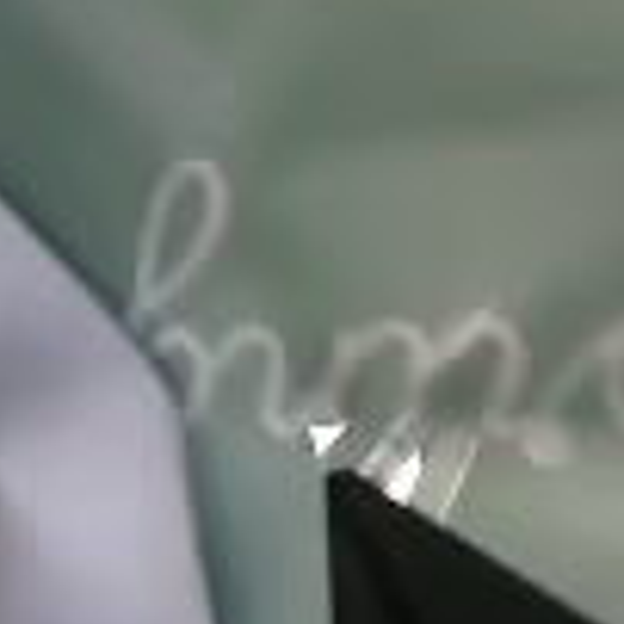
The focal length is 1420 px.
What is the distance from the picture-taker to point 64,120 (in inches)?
7.13

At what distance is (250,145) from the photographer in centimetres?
17.0

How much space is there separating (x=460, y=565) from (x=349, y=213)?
42 mm

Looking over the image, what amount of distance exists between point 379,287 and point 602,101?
3.7 centimetres

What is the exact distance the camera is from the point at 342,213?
170 millimetres

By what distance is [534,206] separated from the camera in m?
0.158

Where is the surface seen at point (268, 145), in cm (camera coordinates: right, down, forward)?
(-0.5, -2.0, 16.9)

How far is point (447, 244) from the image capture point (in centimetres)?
16.5

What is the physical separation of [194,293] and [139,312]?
11 millimetres

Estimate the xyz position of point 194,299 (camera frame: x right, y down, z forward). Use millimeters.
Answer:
(-15, -2, 187)

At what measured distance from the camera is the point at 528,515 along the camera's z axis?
180mm

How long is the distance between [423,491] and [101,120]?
6.3 cm

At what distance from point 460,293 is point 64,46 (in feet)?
0.189

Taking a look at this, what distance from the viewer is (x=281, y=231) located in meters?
0.175

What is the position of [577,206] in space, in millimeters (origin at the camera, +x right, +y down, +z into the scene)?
(28, -11, 155)

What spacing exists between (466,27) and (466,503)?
64mm

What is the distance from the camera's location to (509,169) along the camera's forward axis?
15.7cm

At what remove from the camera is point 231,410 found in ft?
0.639
